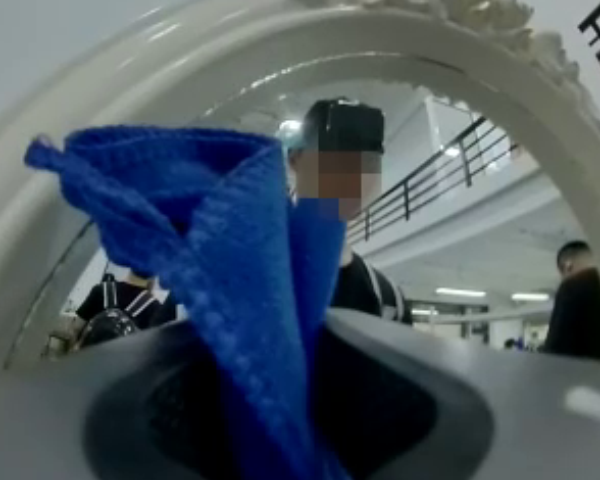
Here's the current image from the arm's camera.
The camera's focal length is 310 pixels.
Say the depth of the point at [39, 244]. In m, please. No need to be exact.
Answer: 0.09 m
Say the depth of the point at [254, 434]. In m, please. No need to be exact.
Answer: 0.09 m
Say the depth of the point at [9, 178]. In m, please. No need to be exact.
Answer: 0.08 m
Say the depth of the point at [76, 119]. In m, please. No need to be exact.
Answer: 0.09 m
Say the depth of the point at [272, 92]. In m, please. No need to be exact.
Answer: 0.16 m
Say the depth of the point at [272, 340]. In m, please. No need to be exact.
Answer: 0.09 m
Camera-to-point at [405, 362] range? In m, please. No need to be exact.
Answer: 0.08 m
